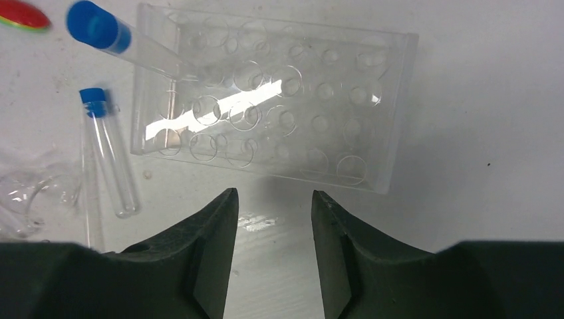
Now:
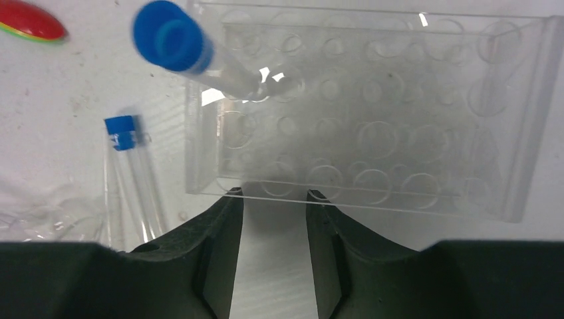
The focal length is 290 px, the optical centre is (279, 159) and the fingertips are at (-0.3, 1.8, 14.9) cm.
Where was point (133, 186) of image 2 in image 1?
[105, 150]
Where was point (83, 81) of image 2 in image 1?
[64, 62]
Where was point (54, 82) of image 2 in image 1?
[40, 64]
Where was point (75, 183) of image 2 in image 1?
[57, 149]
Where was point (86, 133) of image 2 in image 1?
[67, 106]
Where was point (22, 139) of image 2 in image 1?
[14, 114]
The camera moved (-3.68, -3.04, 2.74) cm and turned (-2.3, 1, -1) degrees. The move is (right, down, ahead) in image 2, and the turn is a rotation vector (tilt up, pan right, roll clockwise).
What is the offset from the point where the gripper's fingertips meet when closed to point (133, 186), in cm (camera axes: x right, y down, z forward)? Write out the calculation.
In image 1: (105, 150)
Lens distortion: small
With the camera's turn undone = (105, 150) rotated by (2.3, -1, 1) degrees = (98, 135)
Parallax in y = 135 − 186 = -51 px
Pixels from centre = 135 − 159 = -24 px
Depth = (focal length × move down − pixels from centre × move ahead) ÷ parallax = (290 × (-3.04) − (-24) × 2.74) ÷ (-51) = (-881.6 − (-65.76)) ÷ (-51) = -815.84 ÷ (-51) = 16.0 cm
Right of the camera = (x − centre x) × depth ÷ focal length = (133 − 279) × 16.0 ÷ 290 = -8.1 cm
Down from the camera = (y − centre y) × depth ÷ focal length = (186 − 159) × 16.0 ÷ 290 = 1.5 cm
Offset = (right, down, depth) − fingertips = (-8.1, 1.5, 16.0) − (-0.3, 1.8, 14.9) = (-7.8, -0.3, 1.1) cm
Between the fingers? no
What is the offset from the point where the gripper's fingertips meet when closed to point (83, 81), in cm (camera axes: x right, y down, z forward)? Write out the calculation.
In image 1: (64, 62)
Lens distortion: small
With the camera's turn undone = (64, 62) rotated by (2.3, -1, 1) degrees = (55, 44)
Parallax in y = 44 − 81 = -37 px
Pixels from centre = 44 − 159 = -115 px
Depth = (focal length × move down − pixels from centre × move ahead) ÷ parallax = (290 × (-3.04) − (-115) × 2.74) ÷ (-37) = (-881.6 − (-315.1)) ÷ (-37) = -566.5 ÷ (-37) = 15.3 cm
Right of the camera ≈ -10.5 cm
Down from the camera ≈ -4.2 cm
Offset = (right, down, depth) − fingertips = (-10.5, -4.2, 15.3) − (-0.3, 1.8, 14.9) = (-10.2, -6.0, 0.4) cm
Between the fingers? no
